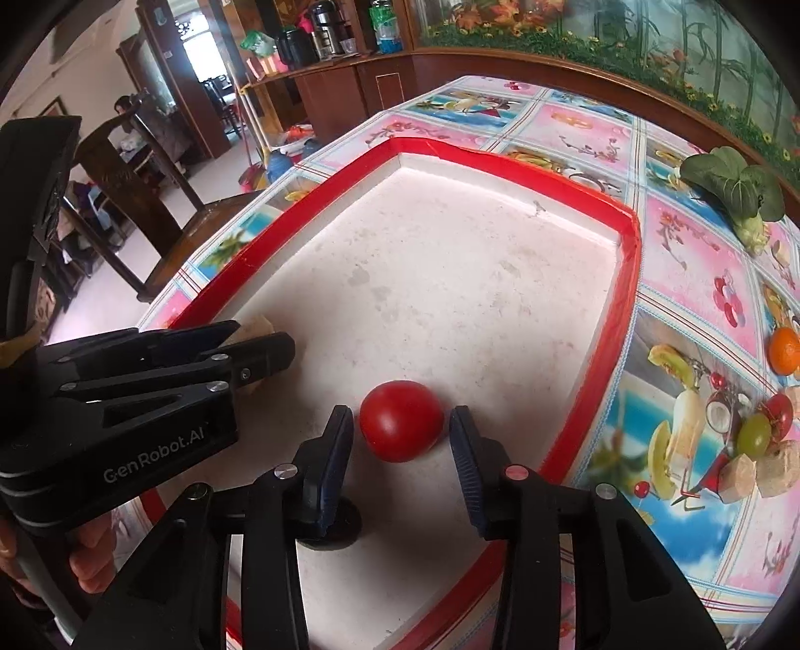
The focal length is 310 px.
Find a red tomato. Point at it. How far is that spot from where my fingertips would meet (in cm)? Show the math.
Where the fingertips would meet: pixel (399, 418), depth ≈ 12.9 cm
Red tomato: pixel (401, 418), depth ≈ 10.5 cm
Ahead = object depth - fingertip depth = 10.5 - 12.9 = -2.4 cm
Right of the fingertips ≈ 0.0 cm
Down from the fingertips ≈ -0.7 cm
Straight-line distance = sqrt(ahead^2 + right^2 + down^2) = sqrt((-2.4)^2 + 0.0^2 + (-0.7)^2) = 2.5 cm
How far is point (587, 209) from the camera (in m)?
0.158
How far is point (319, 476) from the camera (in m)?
0.077
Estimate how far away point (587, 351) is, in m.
0.130
